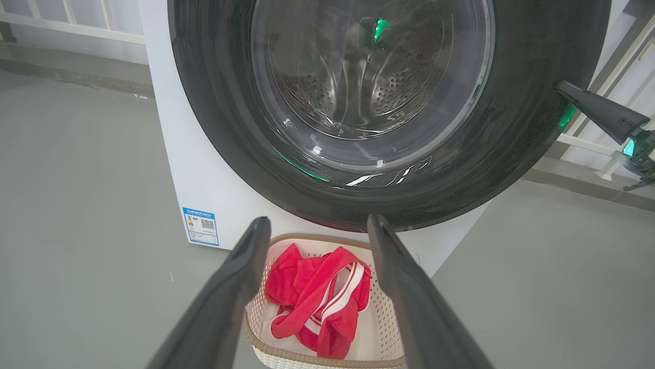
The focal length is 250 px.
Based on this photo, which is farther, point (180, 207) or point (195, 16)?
point (180, 207)

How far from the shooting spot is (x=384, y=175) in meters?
0.396

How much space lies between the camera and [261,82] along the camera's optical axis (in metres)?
0.360

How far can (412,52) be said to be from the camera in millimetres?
337

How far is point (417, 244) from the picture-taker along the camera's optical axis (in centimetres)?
51.0

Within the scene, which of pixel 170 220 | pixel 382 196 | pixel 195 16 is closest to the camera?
pixel 195 16

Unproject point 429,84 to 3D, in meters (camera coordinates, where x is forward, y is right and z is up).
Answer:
(0.353, 0.145, 0.132)

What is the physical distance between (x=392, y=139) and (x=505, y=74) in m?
0.167

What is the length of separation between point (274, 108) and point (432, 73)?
0.234 m

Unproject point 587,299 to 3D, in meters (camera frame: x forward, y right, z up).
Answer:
(0.658, 0.725, -0.340)

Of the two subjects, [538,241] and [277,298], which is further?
[538,241]

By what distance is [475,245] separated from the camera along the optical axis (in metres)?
0.758

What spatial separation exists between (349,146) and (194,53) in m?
0.251

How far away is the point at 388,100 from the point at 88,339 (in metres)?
0.638

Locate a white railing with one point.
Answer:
(89,29)

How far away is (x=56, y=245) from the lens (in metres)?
0.497

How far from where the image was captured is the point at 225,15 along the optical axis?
0.292 metres

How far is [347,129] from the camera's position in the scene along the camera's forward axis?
0.413 meters
